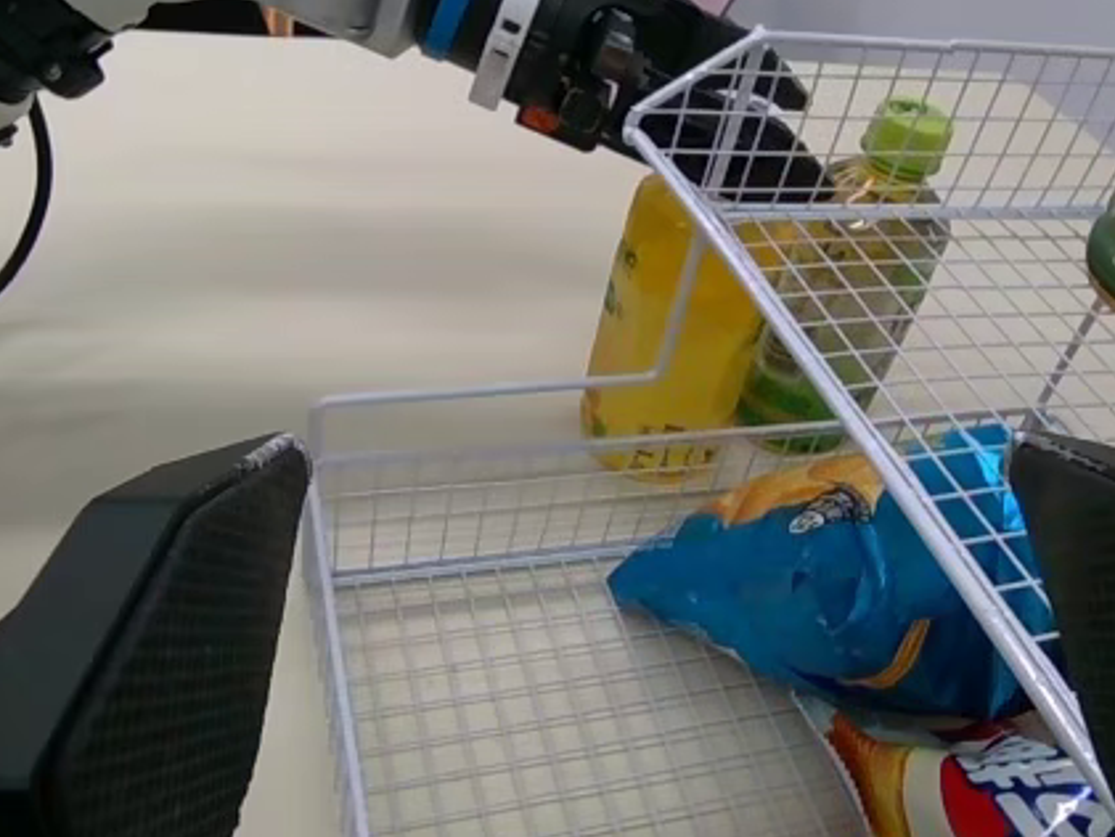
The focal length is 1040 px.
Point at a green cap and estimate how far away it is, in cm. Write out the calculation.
Location: (907, 139)
Endpoints: (890, 174), (925, 102)
Apparent span = √((925 - 890)² + (174 - 102)²) = 80 px
Actual span ≈ 2.8 cm
Depth = focal length · actual span / apparent span = 1040 · 2.8 / 80 = 36.4 cm
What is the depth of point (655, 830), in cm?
29.6
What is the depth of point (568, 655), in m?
0.342
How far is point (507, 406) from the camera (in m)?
0.430
